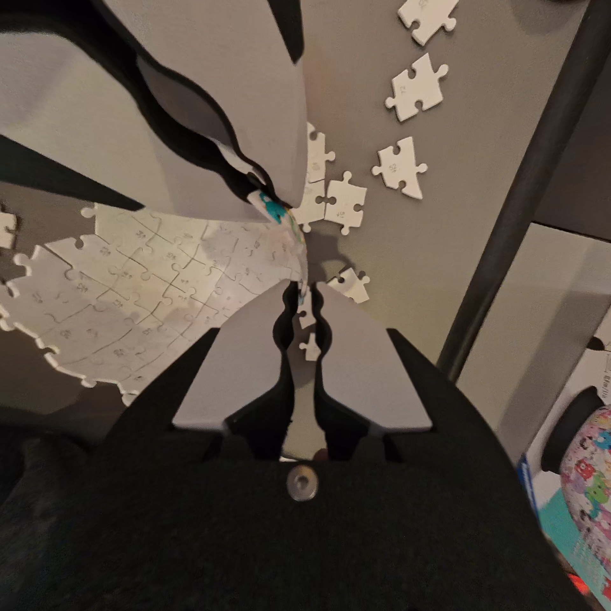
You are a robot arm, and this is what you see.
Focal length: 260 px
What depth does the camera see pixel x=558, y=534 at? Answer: 0.196 meters.
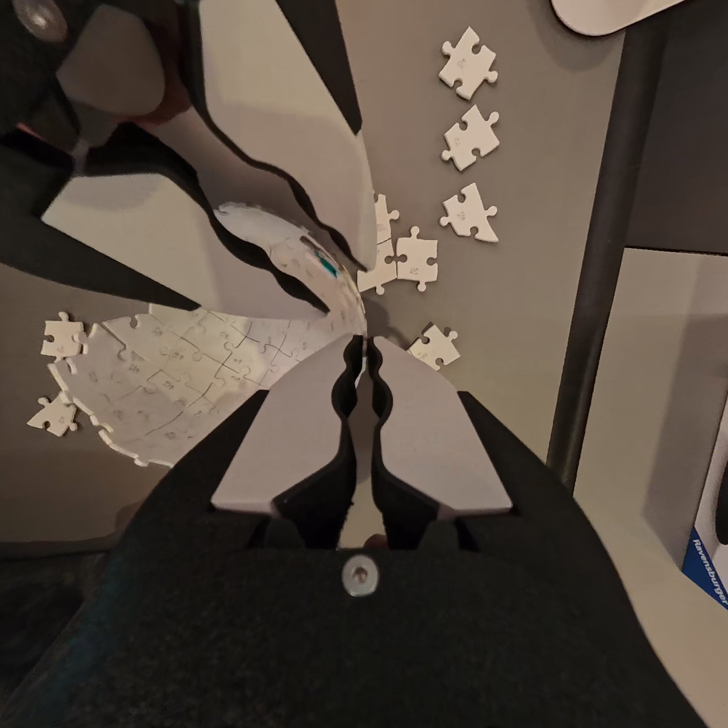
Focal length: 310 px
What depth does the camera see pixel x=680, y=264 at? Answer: 0.200 meters.
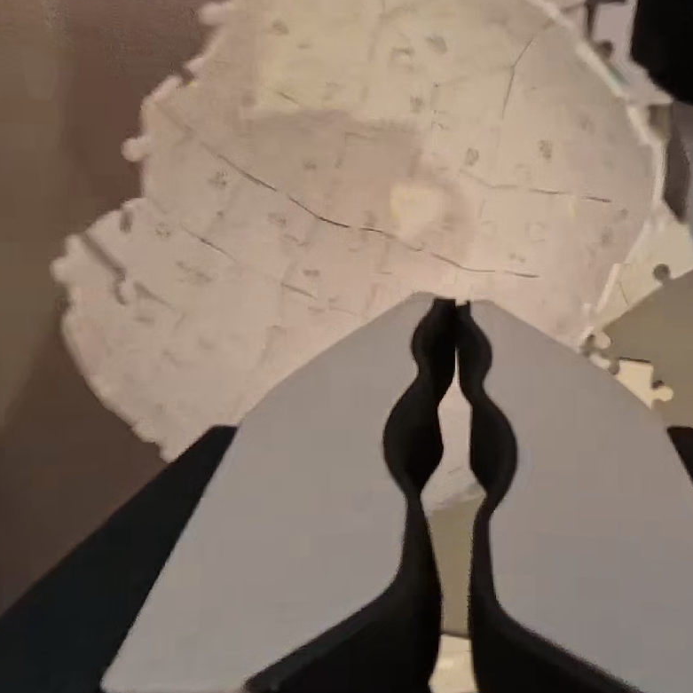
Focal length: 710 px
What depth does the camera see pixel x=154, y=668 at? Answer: 0.068 meters.
